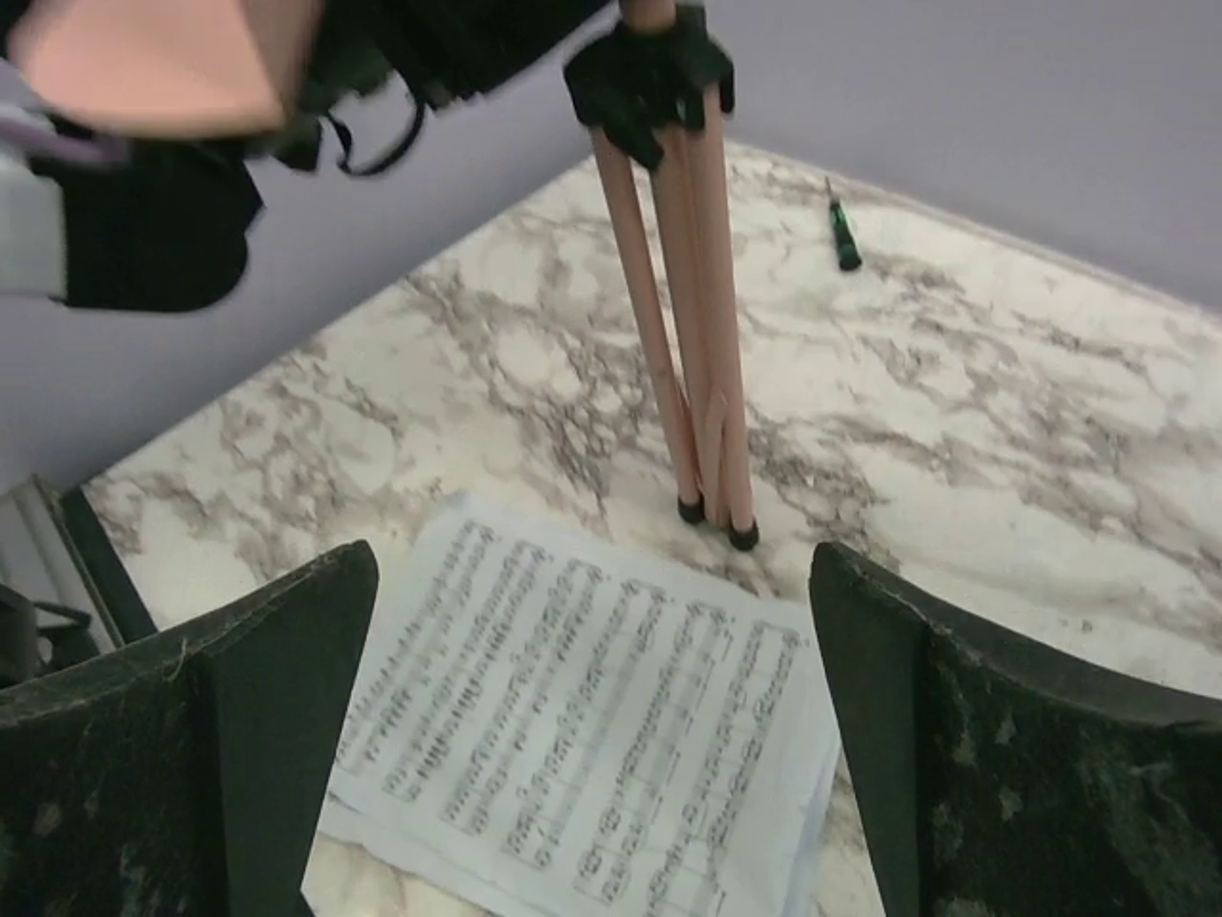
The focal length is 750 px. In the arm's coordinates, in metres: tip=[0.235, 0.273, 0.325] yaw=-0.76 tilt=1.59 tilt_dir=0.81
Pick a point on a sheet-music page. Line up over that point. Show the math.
Sheet-music page: pixel (592, 730)
Spot straight below the gripper: (699, 893)
Offset right in the image: about -0.055 m
Offset up in the image: about 0.087 m
Image right, in the arm's axes = (cos(yaw), sin(yaw)) = (cos(-0.76), sin(-0.76)) = (0.725, -0.689)
Image up, in the arm's axes = (-sin(yaw), cos(yaw)) = (0.689, 0.725)
Move = offset right * image right + offset up * image up = -0.055 * (0.725, -0.689) + 0.087 * (0.689, 0.725) = (0.020, 0.101) m
Goal = tip + move = (0.235, 0.273) + (0.020, 0.101) = (0.255, 0.374) m
Length of the move = sqrt(0.020^2 + 0.101^2) = 0.103 m
Lined up to begin with (within 0.02 m)? 0.103 >= 0.02, so no
